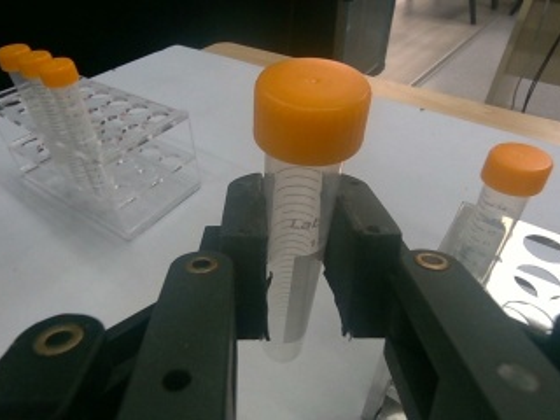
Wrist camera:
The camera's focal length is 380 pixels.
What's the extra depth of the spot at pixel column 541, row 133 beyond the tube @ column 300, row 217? Something like 36.2 centimeters.
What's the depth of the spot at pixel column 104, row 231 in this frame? Around 29.0 centimeters.
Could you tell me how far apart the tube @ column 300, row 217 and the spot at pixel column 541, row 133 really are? Somewhere around 47.3 centimeters.
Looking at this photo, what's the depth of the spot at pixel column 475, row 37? It's 278.6 centimeters away.
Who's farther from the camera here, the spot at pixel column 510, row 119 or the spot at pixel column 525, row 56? It's the spot at pixel column 525, row 56.
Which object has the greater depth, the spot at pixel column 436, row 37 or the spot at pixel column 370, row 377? Farther: the spot at pixel column 436, row 37
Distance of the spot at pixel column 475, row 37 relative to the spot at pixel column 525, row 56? 172.2 centimeters
